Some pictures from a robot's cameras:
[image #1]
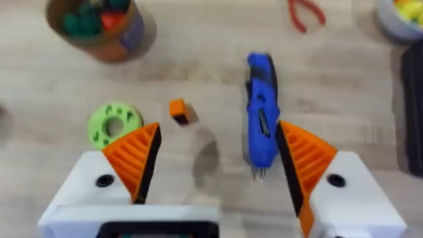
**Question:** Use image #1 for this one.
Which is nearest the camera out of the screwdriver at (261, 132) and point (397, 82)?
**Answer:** screwdriver at (261, 132)

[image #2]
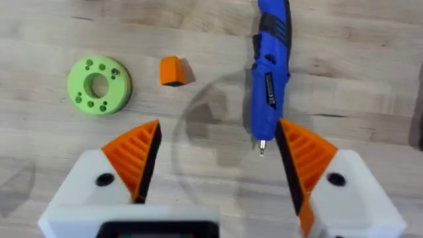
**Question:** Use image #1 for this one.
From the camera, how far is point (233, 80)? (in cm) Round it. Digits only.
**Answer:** 45

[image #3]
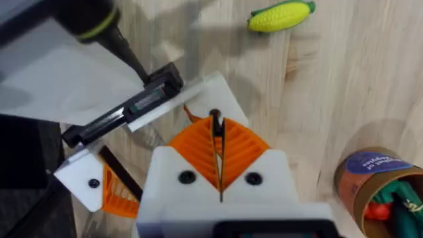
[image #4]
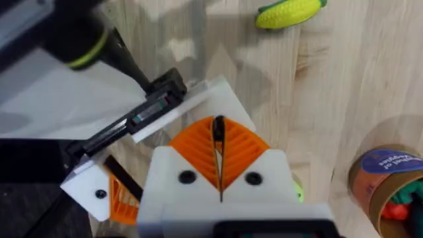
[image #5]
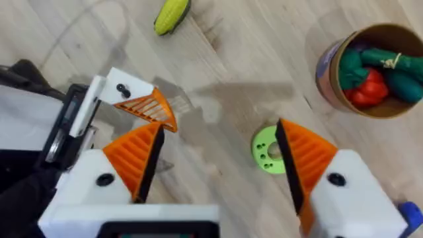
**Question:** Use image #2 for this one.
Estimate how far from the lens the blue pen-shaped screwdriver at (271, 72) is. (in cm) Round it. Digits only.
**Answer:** 33

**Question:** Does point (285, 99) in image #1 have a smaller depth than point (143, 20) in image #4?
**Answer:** nope

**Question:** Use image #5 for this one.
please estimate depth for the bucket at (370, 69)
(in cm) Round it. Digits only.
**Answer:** 38

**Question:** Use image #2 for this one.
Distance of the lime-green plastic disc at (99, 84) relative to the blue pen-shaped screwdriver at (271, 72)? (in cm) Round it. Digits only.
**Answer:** 26

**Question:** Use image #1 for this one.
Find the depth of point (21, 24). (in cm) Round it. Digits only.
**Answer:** 49

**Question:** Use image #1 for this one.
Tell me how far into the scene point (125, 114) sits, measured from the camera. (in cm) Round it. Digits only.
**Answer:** 41

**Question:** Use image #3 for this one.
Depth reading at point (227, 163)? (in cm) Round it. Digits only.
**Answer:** 16

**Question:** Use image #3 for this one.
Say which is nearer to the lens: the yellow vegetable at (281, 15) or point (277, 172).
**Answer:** point (277, 172)

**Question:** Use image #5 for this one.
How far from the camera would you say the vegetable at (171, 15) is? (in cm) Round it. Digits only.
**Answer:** 40

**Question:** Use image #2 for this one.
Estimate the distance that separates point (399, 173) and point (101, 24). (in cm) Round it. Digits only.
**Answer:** 52

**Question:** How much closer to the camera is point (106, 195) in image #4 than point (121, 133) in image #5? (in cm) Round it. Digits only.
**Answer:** 24

